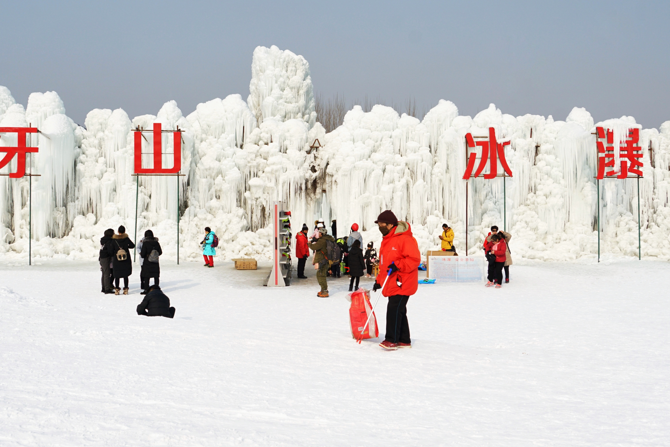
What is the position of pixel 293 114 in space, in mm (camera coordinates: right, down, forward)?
(-1455, -3826, 23445)

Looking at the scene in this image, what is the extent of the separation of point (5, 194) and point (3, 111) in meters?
2.93

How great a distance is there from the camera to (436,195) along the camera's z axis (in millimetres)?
20708

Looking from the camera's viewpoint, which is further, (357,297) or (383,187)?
(383,187)

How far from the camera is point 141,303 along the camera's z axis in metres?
8.62

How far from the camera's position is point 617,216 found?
21.7m

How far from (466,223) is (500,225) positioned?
9.18 ft

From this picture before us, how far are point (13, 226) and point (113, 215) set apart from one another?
114 inches

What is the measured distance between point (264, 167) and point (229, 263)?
3.82 metres

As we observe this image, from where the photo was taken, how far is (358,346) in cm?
646

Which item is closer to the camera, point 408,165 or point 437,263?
point 437,263

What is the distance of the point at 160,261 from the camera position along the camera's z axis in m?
18.9

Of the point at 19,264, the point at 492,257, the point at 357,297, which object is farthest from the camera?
the point at 19,264

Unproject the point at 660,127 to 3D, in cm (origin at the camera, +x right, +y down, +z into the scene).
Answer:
(1085, -322, 2295)

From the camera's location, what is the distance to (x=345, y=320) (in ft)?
28.9

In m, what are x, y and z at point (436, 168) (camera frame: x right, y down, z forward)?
(3.11, -1.69, 20.85)

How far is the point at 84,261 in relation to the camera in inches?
718

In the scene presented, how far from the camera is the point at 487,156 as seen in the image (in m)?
20.5

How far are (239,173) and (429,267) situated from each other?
843 centimetres

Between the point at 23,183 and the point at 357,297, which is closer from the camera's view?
the point at 357,297

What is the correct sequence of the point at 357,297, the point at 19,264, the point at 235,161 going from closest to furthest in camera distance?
the point at 357,297
the point at 19,264
the point at 235,161

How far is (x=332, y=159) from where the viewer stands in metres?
21.0

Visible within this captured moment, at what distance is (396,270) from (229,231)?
48.3 feet
